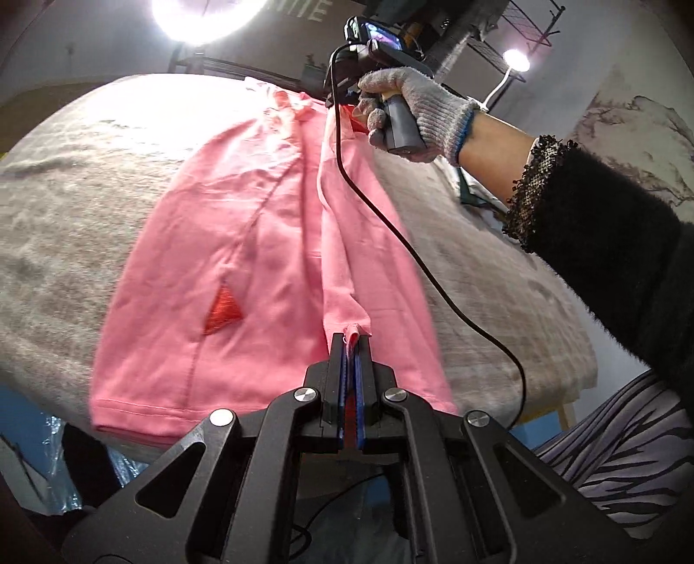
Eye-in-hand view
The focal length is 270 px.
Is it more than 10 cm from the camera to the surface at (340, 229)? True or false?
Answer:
True.
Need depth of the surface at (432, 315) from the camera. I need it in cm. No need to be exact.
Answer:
The distance between the lens and the surface at (432, 315) is 23 cm.
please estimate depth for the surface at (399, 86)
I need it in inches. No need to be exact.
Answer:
From where the picture was taken, the surface at (399, 86) is about 8 in away.
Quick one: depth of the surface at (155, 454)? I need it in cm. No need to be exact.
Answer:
The camera is separated from the surface at (155, 454) by 8 cm.
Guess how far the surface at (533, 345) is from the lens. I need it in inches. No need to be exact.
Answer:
The surface at (533, 345) is at a depth of 11 in.
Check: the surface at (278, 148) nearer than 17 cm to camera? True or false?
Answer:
False.
